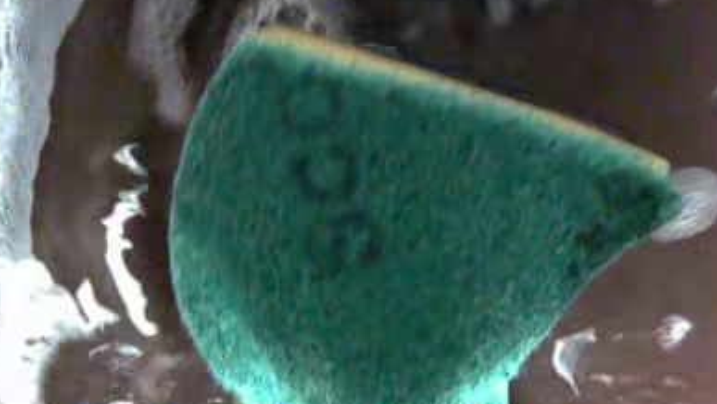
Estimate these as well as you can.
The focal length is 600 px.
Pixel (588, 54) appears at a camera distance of 9.9 cm.
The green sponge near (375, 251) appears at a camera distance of 8.1 cm.
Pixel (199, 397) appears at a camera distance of 11.2 cm.
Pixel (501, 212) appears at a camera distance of 8.0 cm.
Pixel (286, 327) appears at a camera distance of 8.5 cm.
